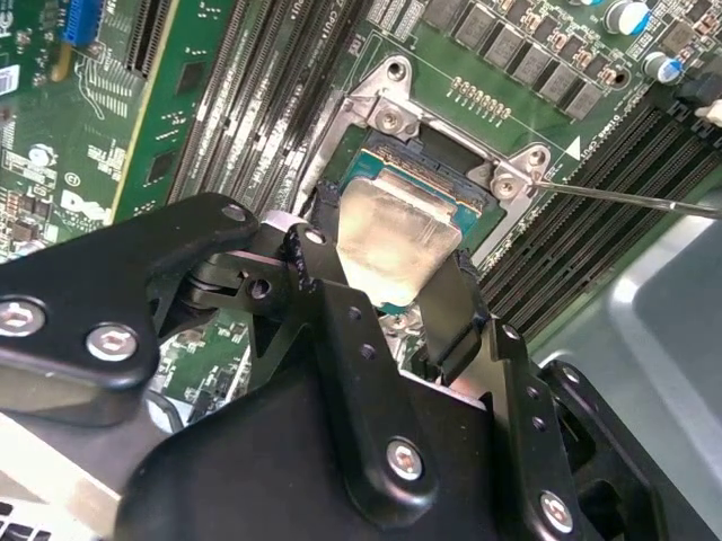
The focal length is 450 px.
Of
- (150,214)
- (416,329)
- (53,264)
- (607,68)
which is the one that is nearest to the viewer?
(53,264)

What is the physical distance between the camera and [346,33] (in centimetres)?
13.0

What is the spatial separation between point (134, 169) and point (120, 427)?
86 mm

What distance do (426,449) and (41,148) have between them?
0.162 metres

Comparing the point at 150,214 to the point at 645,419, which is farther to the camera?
the point at 645,419

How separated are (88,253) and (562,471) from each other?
0.286ft

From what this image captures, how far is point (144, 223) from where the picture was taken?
86 mm

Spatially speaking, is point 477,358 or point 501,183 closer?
point 477,358

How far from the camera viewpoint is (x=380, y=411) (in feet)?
0.220

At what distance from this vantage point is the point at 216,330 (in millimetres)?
201

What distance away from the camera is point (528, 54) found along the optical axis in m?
0.129

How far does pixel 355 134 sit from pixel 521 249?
76mm

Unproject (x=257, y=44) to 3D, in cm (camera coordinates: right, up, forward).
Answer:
(-3.0, 6.6, 13.2)

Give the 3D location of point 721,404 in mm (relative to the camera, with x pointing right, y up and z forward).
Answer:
(107, -40, 131)

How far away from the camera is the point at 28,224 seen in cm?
16.8

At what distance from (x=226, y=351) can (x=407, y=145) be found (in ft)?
0.415

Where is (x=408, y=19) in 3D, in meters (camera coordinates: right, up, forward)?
(0.014, 0.072, 0.128)

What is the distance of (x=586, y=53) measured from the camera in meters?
0.131

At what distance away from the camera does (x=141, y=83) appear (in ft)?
0.459

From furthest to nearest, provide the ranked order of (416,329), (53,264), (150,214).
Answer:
(416,329) > (150,214) > (53,264)

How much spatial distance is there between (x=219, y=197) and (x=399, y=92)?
0.067 m

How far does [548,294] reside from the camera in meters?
0.184

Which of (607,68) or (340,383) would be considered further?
(607,68)
